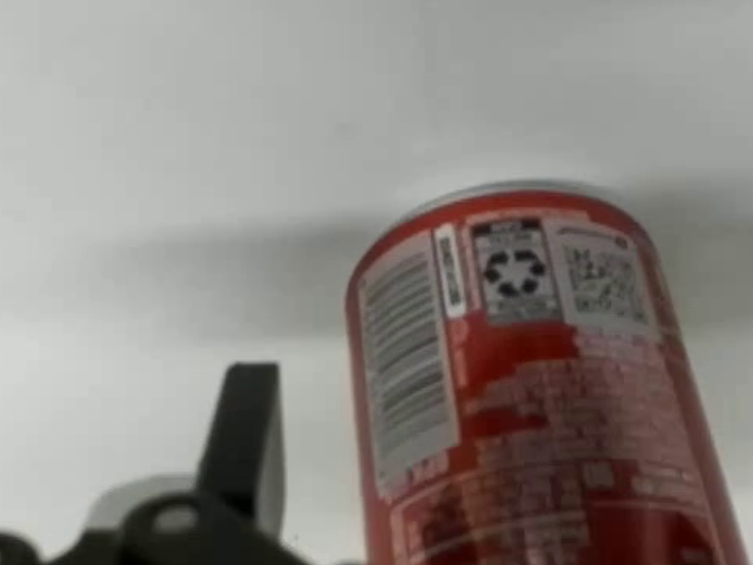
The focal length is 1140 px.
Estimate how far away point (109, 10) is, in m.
0.16
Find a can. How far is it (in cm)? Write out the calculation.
Pixel: (581, 419)
Edges: (360, 443), (700, 404)
Size in pixels = √((700 − 360)² + (443 − 404)²) = 342 px
Actual size ≈ 5.3 cm
Depth = focal length × actual size ÷ size in pixels = 1140 × 5.3 ÷ 342 = 17.7 cm
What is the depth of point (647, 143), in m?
0.18
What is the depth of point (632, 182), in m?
0.19
